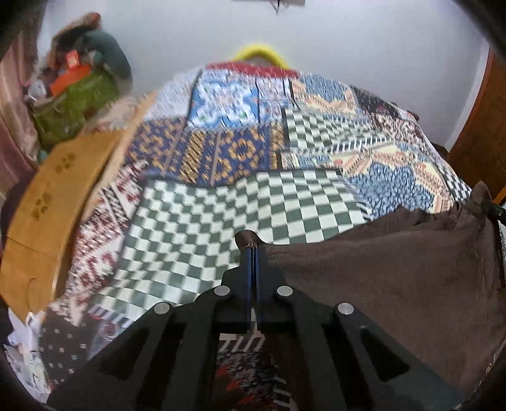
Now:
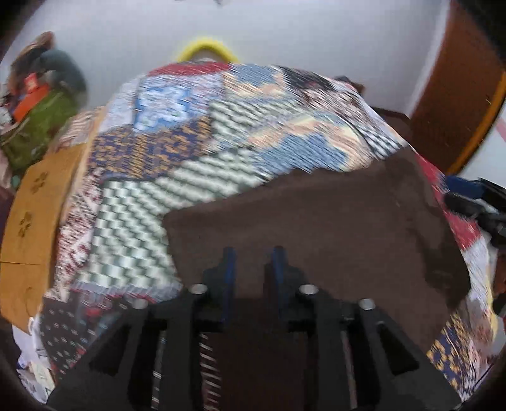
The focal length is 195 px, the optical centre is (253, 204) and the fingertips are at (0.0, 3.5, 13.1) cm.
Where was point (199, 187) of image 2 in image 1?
[277, 208]
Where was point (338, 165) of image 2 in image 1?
[427, 207]
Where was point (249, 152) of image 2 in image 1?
[338, 176]
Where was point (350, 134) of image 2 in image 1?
[433, 173]
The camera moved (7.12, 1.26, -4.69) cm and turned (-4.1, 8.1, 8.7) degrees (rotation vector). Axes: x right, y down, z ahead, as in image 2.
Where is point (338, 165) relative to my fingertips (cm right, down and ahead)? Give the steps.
In image 1: (427, 207)
Lens distortion: too large to triangulate
Depth by eye ≈ 24.2 cm
Right of the camera ≈ 11.4 cm
Down from the camera ≈ -5.3 cm
From the fingertips = (right, down, depth) - fingertips = (11.4, -5.3, 24.2) - (0.0, 3.5, 13.1) = (11.4, -8.8, 11.1) cm
Between the fingers? no
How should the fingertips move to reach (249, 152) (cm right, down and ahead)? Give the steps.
In image 1: (338, 176)
Lens distortion: too large to triangulate
Depth by eye ≈ 28.3 cm
Right of the camera ≈ -0.6 cm
Down from the camera ≈ -7.7 cm
From the fingertips = (right, down, depth) - fingertips = (-0.6, -7.7, 28.3) - (0.0, 3.5, 13.1) = (-0.6, -11.2, 15.2) cm
Between the fingers? no
